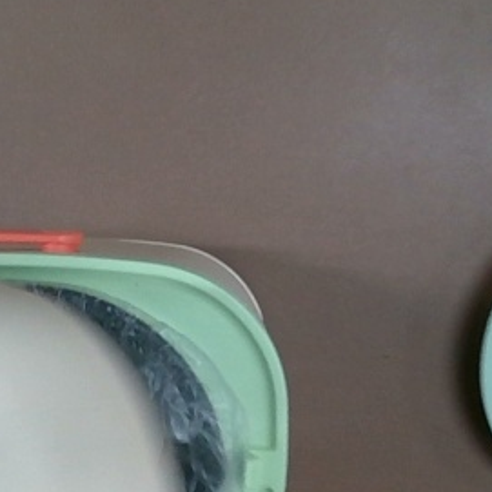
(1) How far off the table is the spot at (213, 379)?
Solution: It's 6.8 inches up.
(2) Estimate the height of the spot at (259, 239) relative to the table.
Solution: It's 0.0 inches up.
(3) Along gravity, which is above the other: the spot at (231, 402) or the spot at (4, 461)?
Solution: It's the spot at (4, 461).
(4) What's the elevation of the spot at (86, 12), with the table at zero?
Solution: Its height is 0.0 inches.
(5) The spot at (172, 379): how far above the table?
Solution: It's 7.3 inches up.
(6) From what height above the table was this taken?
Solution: The camera is at 16.4 inches.
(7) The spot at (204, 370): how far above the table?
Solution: Its height is 6.9 inches.
